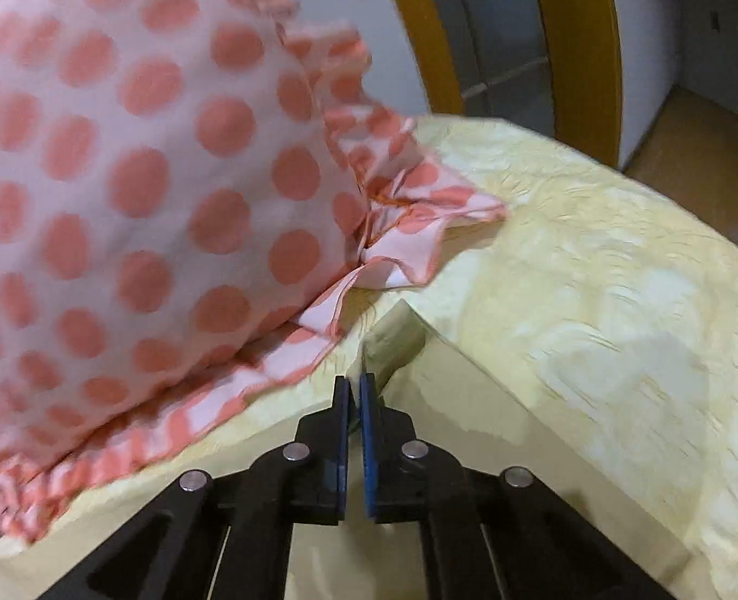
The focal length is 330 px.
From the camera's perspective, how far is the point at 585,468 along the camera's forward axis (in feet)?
0.24

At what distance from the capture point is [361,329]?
5.26 inches

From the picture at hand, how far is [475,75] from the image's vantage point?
2.484 feet

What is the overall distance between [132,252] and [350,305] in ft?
0.30

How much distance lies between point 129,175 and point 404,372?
12.2 centimetres

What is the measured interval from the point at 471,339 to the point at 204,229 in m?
0.10

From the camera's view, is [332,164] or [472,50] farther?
[472,50]

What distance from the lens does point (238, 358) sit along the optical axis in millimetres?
143

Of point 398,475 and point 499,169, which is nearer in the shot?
point 398,475

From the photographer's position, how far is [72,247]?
0.282 feet

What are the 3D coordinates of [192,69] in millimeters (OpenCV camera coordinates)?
(-64, -86, 89)

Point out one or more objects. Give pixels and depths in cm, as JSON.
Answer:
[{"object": "pale yellow bedspread", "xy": [599, 302], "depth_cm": 10.1}]

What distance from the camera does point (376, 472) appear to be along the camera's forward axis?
69mm

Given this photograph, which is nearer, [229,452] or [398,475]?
[398,475]

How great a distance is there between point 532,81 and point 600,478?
122.3 centimetres

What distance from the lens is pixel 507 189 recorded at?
0.15m

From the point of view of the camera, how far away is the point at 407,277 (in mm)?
134

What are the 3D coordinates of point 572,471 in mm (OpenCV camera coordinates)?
(61, 50, 75)
